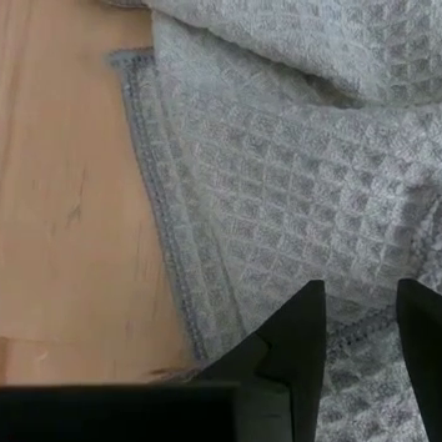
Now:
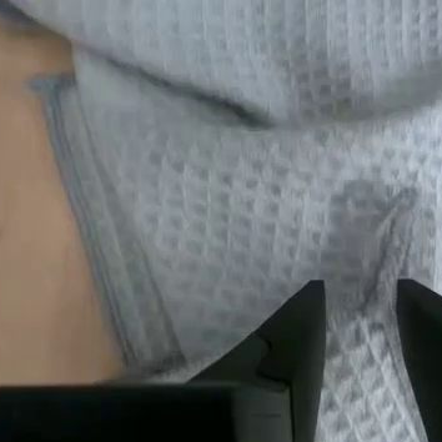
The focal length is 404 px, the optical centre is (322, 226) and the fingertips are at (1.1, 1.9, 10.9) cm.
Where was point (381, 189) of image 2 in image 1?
out of view
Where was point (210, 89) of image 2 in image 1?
[297, 60]
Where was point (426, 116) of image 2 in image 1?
out of view
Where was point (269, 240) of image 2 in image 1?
[352, 235]
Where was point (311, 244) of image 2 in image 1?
[398, 241]
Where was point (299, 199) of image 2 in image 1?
[391, 190]
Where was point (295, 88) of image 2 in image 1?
[387, 61]
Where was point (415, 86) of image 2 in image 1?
out of view
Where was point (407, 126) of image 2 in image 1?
out of view
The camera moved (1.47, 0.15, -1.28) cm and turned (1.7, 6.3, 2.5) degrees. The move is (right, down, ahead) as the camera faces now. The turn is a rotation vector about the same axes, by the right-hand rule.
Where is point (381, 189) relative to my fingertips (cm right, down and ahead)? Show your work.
Same point in image 1: out of view, so can't triangulate
Estimated depth ≈ 14.2 cm
Right of the camera = (x − centre x) × depth / focal length = (381 − 322) × 14.2 / 404 = 2.1 cm
Down from the camera = (y − centre y) × depth / focal length = (189 − 226) × 14.2 / 404 = -1.3 cm
From the fingertips = (right, down, depth) − fingertips = (2.1, -1.3, 14.2) − (1.1, 1.9, 10.9) = (1.0, -3.2, 3.3) cm
Would the fingertips close on that exact spot? no
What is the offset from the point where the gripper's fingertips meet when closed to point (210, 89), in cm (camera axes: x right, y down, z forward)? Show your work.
Same point in image 1: (297, 60)
Lens distortion: small
Corrected for the turn = (297, 60) rotated by (-1.7, -6.3, -2.5) degrees = (245, 74)
Disparity in x = 245 − 210 = 35 px
Pixels from centre = 245 − 322 = -77 px
Depth = (focal length × move right − pixels from centre × move ahead) / disparity = (404 × 1.47 − (-77) × (-1.28)) / 35 = (593.88 − 98.56) / 35 = 495.32 / 35 = 14.2 cm
Right of the camera = (x − centre x) × depth / focal length = (210 − 322) × 14.2 / 404 = -3.9 cm
Down from the camera = (y − centre y) × depth / focal length = (89 − 226) × 14.2 / 404 = -4.8 cm
From the fingertips = (right, down, depth) − fingertips = (-3.9, -4.8, 14.2) − (1.1, 1.9, 10.9) = (-5.0, -6.7, 3.3) cm
Would the fingertips close on that exact spot? no
